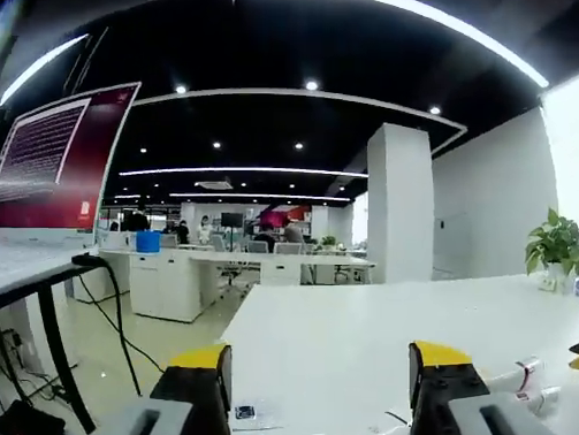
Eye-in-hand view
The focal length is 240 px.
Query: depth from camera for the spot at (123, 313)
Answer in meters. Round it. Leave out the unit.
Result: 2.16
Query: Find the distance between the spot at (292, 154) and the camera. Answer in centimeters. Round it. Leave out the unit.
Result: 426
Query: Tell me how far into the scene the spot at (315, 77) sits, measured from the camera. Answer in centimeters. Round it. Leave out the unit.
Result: 229
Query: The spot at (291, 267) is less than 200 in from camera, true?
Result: yes
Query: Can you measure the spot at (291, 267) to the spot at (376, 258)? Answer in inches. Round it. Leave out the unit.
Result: 44
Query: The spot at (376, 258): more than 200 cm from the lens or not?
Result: yes
